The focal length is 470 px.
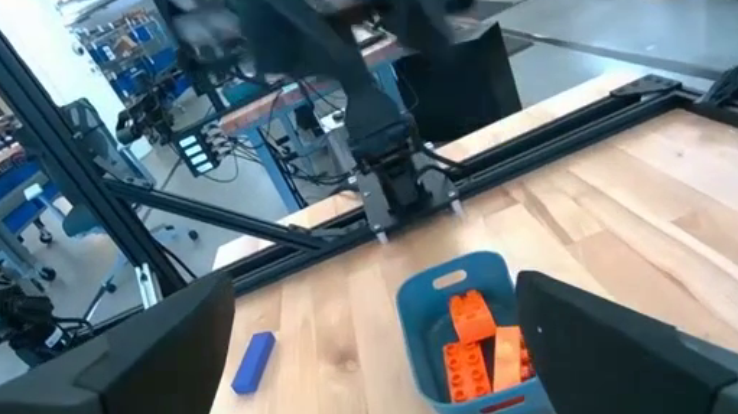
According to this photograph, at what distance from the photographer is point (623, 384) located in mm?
77

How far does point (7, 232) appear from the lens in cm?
322.8

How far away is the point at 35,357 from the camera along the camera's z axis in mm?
648

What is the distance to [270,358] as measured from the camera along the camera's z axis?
0.517m

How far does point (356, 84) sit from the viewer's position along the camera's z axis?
59.2 centimetres

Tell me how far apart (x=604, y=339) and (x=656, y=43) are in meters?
3.333

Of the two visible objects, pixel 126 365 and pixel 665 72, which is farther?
pixel 665 72

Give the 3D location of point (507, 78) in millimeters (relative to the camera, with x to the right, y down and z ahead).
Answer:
(717, -670, 2474)

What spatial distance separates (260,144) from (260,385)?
1.475m

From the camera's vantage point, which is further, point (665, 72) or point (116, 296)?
point (116, 296)

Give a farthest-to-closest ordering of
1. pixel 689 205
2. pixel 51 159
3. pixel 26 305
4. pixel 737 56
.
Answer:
pixel 737 56
pixel 26 305
pixel 51 159
pixel 689 205

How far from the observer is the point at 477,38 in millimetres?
2298

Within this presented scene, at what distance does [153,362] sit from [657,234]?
0.491 metres

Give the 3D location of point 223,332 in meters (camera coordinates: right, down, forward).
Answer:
(-0.030, 0.026, 0.092)

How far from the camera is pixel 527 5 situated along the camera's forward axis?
4631 mm

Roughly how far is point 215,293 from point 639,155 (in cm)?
59.8

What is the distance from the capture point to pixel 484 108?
7.932 ft

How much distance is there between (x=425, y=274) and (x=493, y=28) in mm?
2228

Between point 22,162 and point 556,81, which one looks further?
point 22,162

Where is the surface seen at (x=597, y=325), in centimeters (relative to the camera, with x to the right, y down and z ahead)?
(3.9, 2.0, 8.2)

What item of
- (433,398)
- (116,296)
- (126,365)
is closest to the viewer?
(126,365)

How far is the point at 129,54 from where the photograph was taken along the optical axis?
4.262m

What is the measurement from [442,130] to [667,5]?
1.996 m
